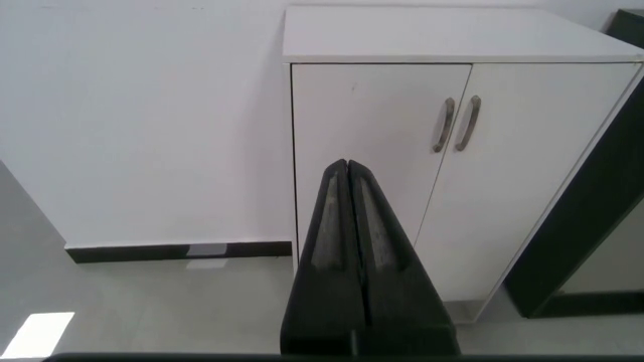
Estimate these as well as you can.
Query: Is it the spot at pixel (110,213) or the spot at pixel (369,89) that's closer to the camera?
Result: the spot at pixel (369,89)
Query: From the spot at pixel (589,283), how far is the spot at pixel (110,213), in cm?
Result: 118.3 centimeters
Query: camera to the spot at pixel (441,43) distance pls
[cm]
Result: 44.1 centimeters
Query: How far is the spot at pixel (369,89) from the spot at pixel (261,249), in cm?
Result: 66.2 centimeters
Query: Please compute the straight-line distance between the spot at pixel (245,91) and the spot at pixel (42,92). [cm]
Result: 38.5 centimeters
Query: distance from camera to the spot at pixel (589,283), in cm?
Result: 75.5 centimeters
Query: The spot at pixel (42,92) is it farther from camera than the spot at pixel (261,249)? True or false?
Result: false
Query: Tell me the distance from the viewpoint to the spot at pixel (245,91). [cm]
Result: 65.3 centimeters
